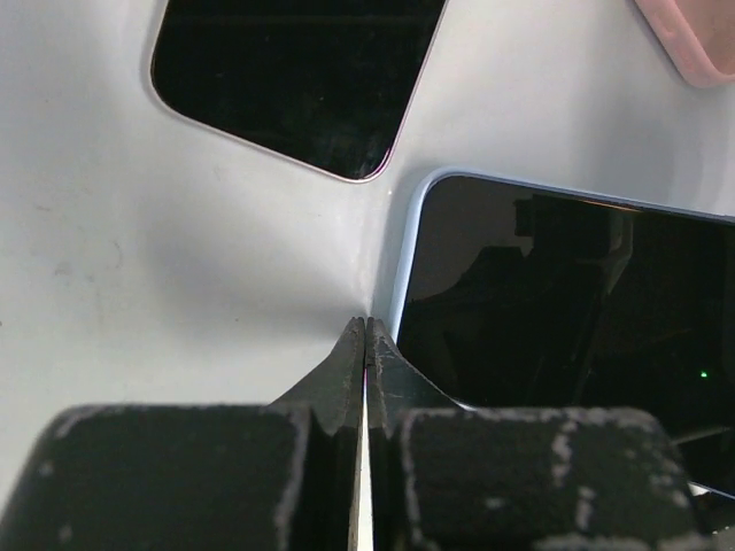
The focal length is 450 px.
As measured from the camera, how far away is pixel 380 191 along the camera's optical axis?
14.6cm

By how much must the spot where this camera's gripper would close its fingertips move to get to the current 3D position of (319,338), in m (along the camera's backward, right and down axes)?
(0.000, -0.015, 0.002)

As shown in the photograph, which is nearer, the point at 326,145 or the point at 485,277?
the point at 326,145

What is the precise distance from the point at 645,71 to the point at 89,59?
185 millimetres

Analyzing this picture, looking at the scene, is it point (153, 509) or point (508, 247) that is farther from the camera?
point (508, 247)

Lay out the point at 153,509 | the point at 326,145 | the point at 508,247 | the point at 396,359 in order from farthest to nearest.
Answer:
the point at 508,247 → the point at 326,145 → the point at 396,359 → the point at 153,509

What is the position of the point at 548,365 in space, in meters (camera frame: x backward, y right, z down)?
(-0.166, 0.065, 0.032)

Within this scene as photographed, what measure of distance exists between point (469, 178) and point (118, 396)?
0.129 m

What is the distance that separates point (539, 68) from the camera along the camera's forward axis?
154mm

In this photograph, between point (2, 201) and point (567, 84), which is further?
point (567, 84)

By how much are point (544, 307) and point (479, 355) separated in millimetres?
30

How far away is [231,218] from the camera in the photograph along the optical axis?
0.133 m

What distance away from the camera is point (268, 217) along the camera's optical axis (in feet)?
0.448

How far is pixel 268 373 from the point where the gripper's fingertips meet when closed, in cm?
3.5

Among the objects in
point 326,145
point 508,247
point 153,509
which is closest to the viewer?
point 153,509

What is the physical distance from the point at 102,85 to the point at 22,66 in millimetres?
17

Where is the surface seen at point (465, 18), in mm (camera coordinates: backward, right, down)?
(-143, 30, -83)

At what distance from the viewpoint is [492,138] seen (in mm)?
154

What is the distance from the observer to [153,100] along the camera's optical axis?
12.1 cm

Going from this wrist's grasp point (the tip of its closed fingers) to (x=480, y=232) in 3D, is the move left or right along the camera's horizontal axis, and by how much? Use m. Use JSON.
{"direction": "right", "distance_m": 0.039}

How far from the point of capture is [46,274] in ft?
0.398

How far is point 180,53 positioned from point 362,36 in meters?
0.050

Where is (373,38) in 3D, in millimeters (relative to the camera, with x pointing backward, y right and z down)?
(-129, 1, -70)

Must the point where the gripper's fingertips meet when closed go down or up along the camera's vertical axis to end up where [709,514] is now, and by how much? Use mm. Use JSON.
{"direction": "down", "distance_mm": 108}

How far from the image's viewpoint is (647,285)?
0.167 metres

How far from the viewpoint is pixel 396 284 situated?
0.152 m

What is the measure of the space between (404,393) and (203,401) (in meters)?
0.083
